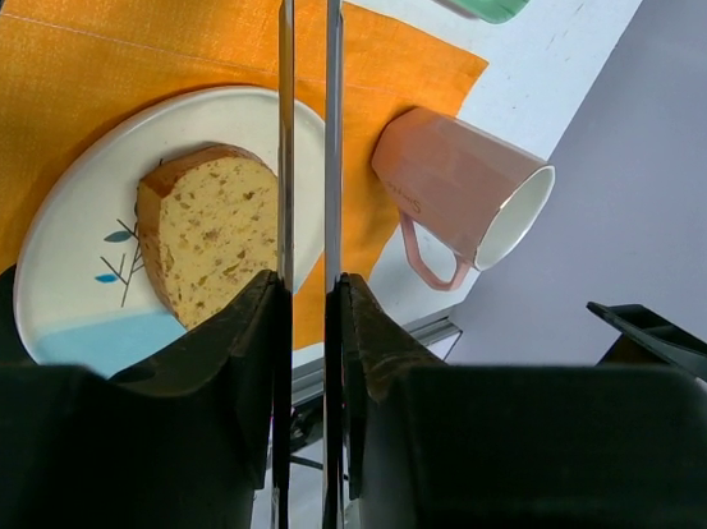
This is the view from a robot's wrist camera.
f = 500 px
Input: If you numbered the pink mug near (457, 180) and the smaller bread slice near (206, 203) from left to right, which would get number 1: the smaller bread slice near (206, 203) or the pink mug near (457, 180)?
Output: the smaller bread slice
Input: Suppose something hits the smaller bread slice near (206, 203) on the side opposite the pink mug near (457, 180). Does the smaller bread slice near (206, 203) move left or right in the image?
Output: right
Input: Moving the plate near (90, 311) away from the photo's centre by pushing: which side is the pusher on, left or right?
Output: right
